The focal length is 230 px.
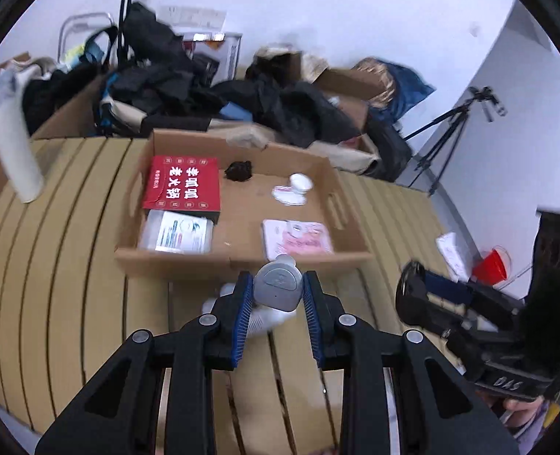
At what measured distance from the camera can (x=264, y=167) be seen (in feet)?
1.290

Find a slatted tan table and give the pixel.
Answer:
(58, 280)

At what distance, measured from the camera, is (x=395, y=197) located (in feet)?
1.828

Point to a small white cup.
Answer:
(301,182)

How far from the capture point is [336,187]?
0.374 meters

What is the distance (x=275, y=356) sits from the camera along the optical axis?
0.244 meters

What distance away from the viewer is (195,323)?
76mm

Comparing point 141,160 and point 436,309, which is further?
point 141,160

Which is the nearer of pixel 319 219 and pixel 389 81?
pixel 319 219

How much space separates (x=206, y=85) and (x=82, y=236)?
2.127 feet

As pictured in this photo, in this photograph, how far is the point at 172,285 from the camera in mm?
246

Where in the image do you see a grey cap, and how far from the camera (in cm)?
[279, 281], 11.7 cm

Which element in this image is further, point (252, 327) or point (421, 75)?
point (421, 75)

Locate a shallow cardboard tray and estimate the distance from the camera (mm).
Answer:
[242,259], 227 mm

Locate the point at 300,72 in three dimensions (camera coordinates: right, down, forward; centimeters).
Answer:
(6.0, -43.4, 52.7)

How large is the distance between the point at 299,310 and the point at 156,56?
0.713m

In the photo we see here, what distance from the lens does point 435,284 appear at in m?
0.150

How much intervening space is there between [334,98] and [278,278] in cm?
61.9

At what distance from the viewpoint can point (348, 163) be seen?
57.4 cm

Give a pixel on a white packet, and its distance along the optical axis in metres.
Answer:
(180, 232), 0.240 metres

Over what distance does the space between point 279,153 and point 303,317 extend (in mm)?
264

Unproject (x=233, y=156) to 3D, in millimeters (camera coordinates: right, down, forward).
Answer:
(-77, -117, 358)

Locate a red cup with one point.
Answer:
(493, 265)
